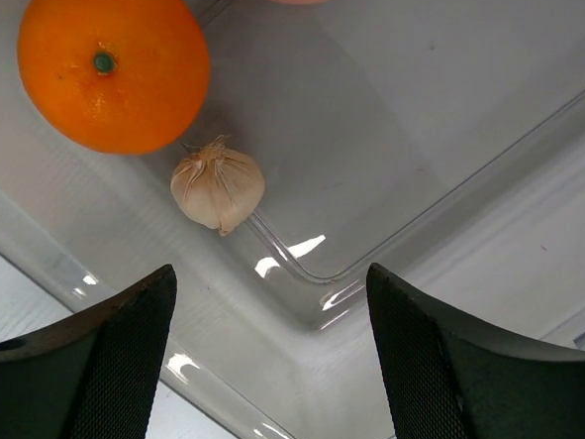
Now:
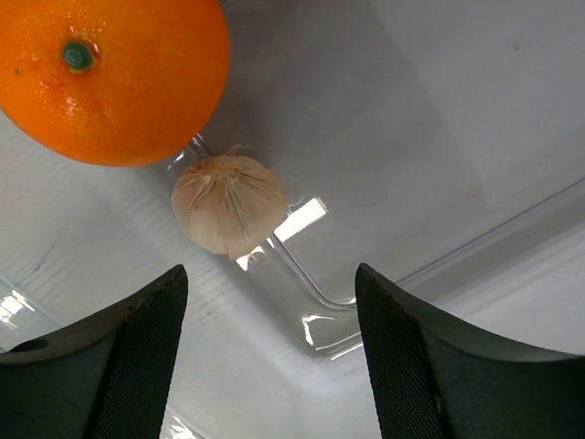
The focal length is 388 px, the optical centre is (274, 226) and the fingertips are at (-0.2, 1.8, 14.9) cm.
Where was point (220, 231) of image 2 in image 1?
[212, 203]
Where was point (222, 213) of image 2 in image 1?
[213, 188]
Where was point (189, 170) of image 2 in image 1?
[184, 161]
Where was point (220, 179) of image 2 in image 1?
[209, 161]
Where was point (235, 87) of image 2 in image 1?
[214, 93]
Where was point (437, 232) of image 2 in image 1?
[394, 206]
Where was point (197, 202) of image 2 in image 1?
[192, 183]
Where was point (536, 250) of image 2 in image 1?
[482, 214]
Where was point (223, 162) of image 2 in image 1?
[210, 148]
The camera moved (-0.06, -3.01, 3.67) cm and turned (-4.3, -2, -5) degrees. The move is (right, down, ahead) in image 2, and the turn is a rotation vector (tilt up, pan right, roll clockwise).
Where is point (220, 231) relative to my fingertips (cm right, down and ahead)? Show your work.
Same point in image 1: (212, 203)
Lens distortion: small
Corrected for the turn = (212, 203) rotated by (4.3, 2, 5) degrees = (229, 169)
Disparity in y = 169 - 231 = -62 px
Pixels from centre = 169 - 226 = -57 px
Depth = (focal length · move down - pixels from centre · move ahead) / disparity = (388 · (-3.01) - (-57) · 3.67) / (-62) = (-1167.88 - (-209.19)) / (-62) = -958.69 / (-62) = 15.5 cm
Right of the camera = (x - centre x) · depth / focal length = (220 - 274) · 15.5 / 388 = -2.2 cm
Down from the camera = (y - centre y) · depth / focal length = (231 - 226) · 15.5 / 388 = 0.2 cm
Offset = (right, down, depth) - fingertips = (-2.2, 0.2, 15.5) - (-0.2, 1.8, 14.9) = (-2.0, -1.6, 0.6) cm
Would the fingertips close on that exact spot? no
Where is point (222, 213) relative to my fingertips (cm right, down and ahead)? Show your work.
Same point in image 1: (213, 188)
Lens distortion: small
Corrected for the turn = (213, 188) rotated by (4.3, 2, 5) degrees = (231, 154)
Disparity in y = 154 - 213 = -59 px
Pixels from centre = 154 - 226 = -72 px
Depth = (focal length · move down - pixels from centre · move ahead) / disparity = (388 · (-3.01) - (-72) · 3.67) / (-59) = (-1167.88 - (-264.24)) / (-59) = -903.64 / (-59) = 15.3 cm
Right of the camera = (x - centre x) · depth / focal length = (222 - 274) · 15.3 / 388 = -2.1 cm
Down from the camera = (y - centre y) · depth / focal length = (213 - 226) · 15.3 / 388 = -0.5 cm
Offset = (right, down, depth) - fingertips = (-2.1, -0.5, 15.3) - (-0.2, 1.8, 14.9) = (-1.9, -2.3, 0.4) cm
Would the fingertips close on that exact spot? no
